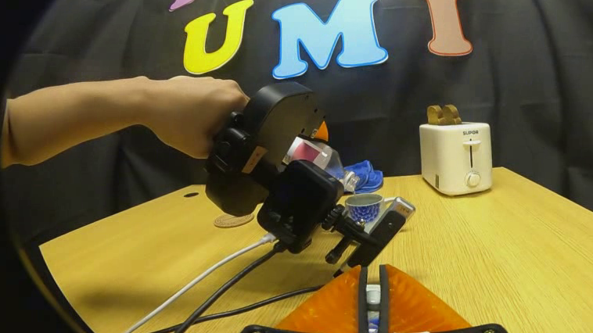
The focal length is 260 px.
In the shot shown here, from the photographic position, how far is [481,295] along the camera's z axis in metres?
0.153

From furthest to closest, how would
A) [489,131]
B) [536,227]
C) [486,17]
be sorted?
1. [486,17]
2. [489,131]
3. [536,227]

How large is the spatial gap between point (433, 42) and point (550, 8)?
44.9 cm

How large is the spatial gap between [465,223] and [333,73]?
55.2cm

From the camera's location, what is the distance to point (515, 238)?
0.708ft

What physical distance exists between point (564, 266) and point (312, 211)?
0.277m

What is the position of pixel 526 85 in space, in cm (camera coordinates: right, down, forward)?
(62.2, -26.8, 44.0)

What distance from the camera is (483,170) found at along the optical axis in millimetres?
379

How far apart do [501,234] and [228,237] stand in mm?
434

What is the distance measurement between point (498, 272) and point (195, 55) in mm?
1016

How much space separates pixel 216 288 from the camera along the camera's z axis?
0.261 meters

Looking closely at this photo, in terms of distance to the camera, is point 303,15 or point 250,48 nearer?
point 303,15

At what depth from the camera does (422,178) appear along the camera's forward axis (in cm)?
59.6

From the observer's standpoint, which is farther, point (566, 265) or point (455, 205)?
point (455, 205)

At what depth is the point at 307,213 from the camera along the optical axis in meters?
0.174

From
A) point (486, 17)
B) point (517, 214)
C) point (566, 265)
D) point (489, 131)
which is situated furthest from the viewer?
point (486, 17)

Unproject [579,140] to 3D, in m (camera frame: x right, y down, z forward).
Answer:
(0.697, -0.073, 0.313)

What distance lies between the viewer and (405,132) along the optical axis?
62.7cm

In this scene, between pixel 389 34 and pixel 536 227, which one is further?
pixel 389 34

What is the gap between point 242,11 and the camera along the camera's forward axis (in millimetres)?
705

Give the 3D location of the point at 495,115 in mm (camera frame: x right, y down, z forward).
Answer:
(553, -169, 526)

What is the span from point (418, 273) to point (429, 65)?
620 mm

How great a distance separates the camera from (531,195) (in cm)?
31.3
